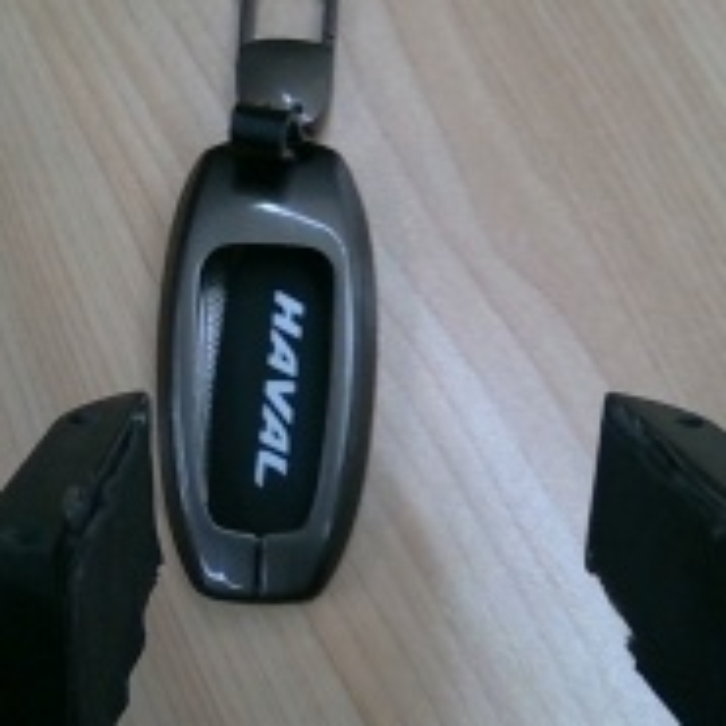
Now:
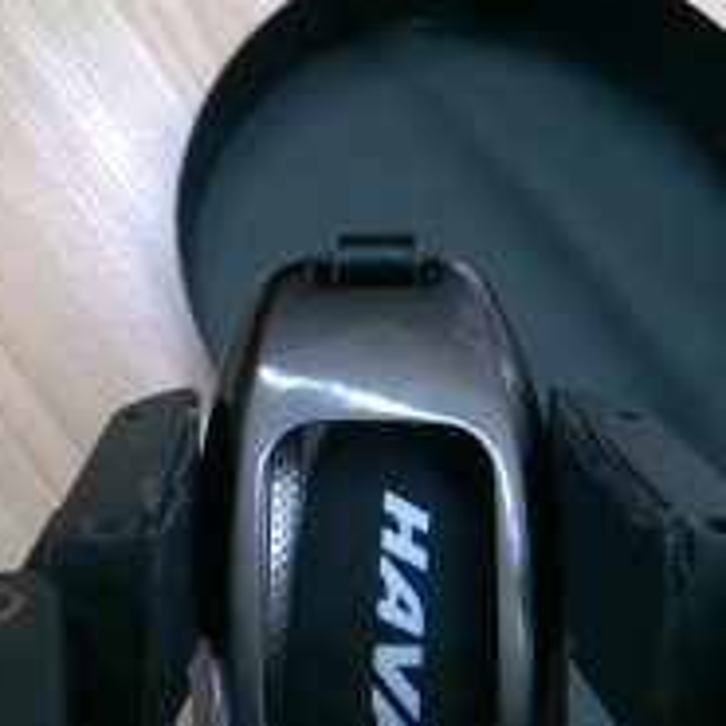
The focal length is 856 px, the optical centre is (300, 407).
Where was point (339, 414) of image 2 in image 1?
moved
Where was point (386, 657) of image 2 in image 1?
moved
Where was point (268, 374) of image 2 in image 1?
moved
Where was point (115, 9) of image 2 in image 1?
out of view
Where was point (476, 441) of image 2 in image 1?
moved
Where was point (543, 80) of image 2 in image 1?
out of view
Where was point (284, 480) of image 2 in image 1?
moved
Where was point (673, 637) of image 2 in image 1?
on the gripper
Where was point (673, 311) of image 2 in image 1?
out of view
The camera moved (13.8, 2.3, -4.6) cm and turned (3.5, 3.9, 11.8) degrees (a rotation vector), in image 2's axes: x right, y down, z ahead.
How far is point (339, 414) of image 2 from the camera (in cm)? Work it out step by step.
Same point in image 1: it moved, so can't triangulate
Depth by eye ≈ 8.5 cm
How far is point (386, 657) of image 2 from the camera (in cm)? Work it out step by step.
Same point in image 1: it moved, so can't triangulate
Depth by eye ≈ 8.3 cm
